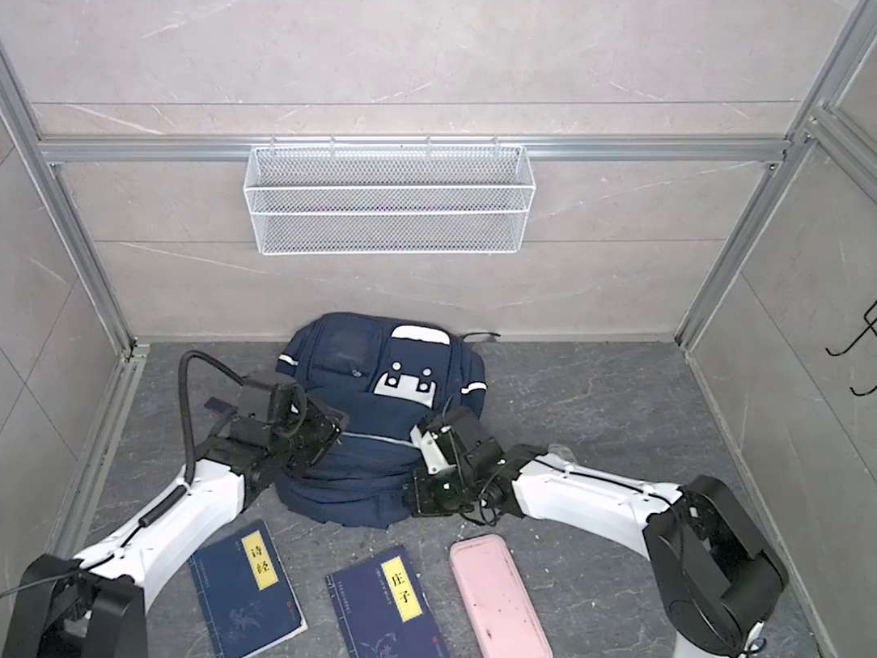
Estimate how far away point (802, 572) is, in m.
0.966
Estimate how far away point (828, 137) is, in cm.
84.7
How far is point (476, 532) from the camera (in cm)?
95.5
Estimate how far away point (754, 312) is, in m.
1.069
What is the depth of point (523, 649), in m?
0.820
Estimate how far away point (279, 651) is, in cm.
83.8
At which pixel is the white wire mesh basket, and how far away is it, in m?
(302, 199), 0.915 m
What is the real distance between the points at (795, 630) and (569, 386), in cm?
52.3
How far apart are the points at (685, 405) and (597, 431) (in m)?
0.200
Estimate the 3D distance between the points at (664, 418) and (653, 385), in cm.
8.0
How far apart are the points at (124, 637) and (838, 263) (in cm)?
104.2
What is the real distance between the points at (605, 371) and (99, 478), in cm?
98.2
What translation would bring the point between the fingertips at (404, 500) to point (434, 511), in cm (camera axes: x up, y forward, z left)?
0.2, -9.9, -3.7
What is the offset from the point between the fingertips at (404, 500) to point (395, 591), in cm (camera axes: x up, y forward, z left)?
-12.5, -5.1, 1.7
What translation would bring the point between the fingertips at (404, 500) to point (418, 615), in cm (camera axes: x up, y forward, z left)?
-15.2, -7.6, -1.7
